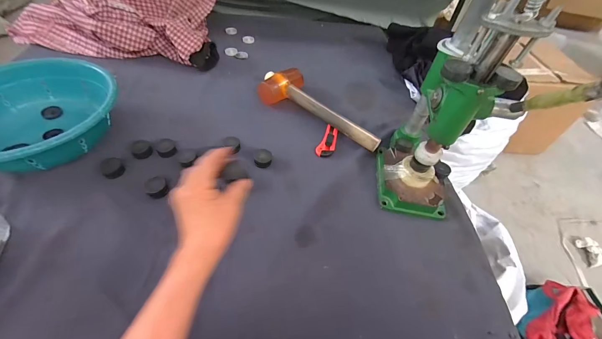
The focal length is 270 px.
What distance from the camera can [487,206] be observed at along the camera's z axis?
1.13 metres

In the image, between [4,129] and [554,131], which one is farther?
[554,131]

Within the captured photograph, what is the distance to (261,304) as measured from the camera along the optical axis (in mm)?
348

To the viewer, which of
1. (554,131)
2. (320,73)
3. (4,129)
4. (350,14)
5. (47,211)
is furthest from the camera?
(554,131)

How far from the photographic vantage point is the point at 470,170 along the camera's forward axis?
0.73 metres

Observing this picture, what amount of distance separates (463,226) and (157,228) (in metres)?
0.51

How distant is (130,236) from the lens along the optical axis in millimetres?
397

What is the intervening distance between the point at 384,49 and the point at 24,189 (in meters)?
0.92

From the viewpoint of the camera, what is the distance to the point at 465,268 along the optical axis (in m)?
0.41

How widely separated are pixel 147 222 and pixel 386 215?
1.265 ft

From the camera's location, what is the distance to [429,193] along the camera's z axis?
0.47m

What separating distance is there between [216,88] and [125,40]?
248 mm

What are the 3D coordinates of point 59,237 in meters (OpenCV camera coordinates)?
(-0.344, 0.097, 0.384)

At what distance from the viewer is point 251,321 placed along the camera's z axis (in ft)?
1.09

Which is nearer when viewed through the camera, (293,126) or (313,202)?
(313,202)

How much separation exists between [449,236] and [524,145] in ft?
4.29

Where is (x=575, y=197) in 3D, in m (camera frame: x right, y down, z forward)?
(1.204, 0.122, 1.180)

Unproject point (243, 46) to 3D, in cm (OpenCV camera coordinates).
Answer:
(-16.6, -35.8, 78.3)

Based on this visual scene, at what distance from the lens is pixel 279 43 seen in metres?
0.82

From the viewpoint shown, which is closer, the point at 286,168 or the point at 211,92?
the point at 286,168

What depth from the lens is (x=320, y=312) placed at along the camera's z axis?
13.71 inches

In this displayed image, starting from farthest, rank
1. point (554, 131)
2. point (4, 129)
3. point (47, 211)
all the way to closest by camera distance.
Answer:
point (554, 131) > point (4, 129) > point (47, 211)

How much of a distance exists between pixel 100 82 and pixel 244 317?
1.699 feet
